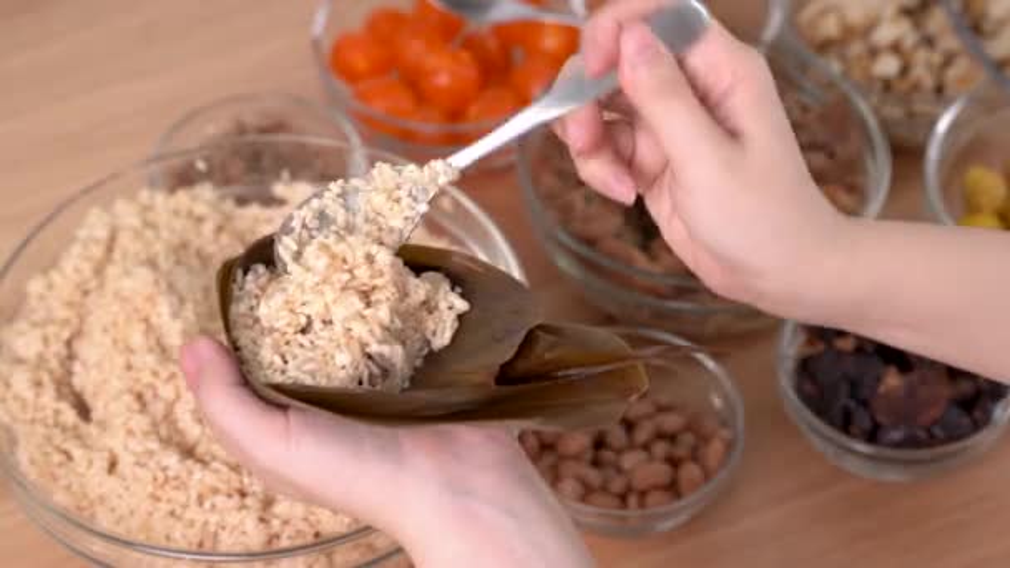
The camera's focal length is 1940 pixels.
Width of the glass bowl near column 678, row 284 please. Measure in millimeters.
~155 mm
